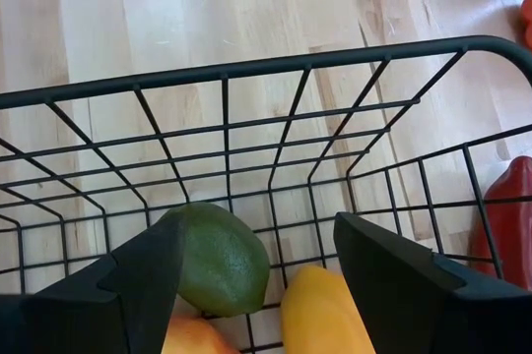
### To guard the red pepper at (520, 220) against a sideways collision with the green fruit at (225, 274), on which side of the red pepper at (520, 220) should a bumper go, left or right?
left

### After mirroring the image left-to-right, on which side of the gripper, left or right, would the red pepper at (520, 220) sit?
left

